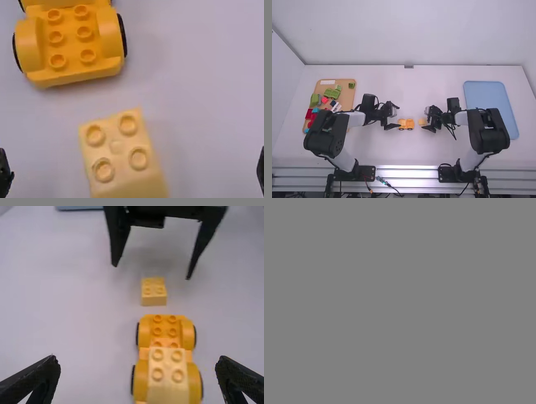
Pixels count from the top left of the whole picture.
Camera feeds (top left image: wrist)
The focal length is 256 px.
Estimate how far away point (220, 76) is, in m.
0.158
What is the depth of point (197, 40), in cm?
17.2
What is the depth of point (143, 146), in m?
0.117
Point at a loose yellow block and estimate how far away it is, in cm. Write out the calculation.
Pixel: (127, 185)
Opposite edges: (88, 177), (158, 160)
Size in the image = √((158 - 88)² + (177 - 160)²) = 72 px
Real size ≈ 3.2 cm
Depth = focal length · real size / size in the image = 256 · 3.2 / 72 = 11.4 cm
